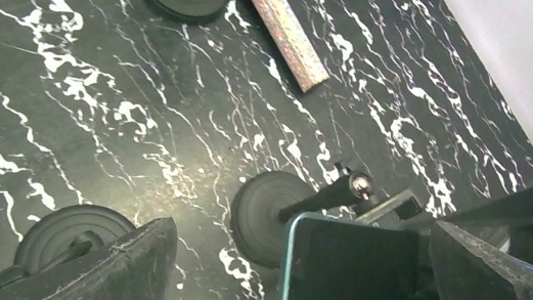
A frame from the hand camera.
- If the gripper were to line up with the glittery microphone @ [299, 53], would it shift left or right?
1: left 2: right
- 1: left
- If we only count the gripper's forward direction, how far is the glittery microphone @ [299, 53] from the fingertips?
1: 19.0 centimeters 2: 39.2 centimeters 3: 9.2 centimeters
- 2: 39.2 centimeters
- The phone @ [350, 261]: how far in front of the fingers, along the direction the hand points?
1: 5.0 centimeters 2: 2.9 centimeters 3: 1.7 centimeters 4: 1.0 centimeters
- 1: 5.0 centimeters
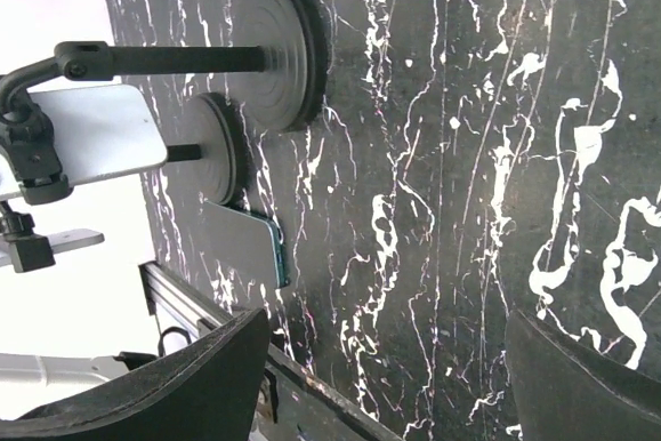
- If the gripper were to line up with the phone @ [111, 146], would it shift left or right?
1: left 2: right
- 1: left
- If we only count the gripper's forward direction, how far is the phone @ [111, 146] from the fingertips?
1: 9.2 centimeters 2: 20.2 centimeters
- 2: 20.2 centimeters
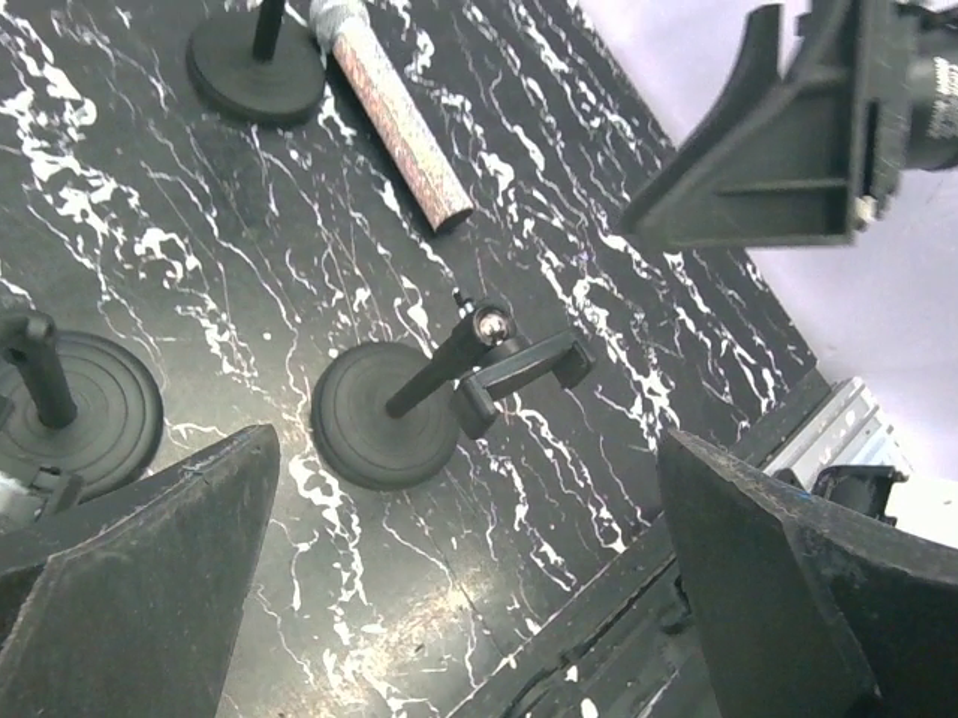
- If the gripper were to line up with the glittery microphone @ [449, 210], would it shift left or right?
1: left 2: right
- 1: left
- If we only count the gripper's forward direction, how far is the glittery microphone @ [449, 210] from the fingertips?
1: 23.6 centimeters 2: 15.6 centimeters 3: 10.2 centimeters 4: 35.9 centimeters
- 4: 35.9 centimeters
